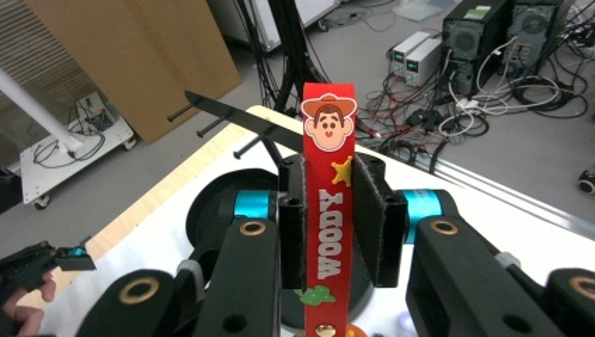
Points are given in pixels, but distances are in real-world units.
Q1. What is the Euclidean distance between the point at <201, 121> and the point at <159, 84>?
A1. 0.31 m

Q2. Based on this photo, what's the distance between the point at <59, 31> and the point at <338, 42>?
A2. 1.57 m

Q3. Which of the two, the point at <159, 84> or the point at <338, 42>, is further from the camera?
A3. the point at <338, 42>

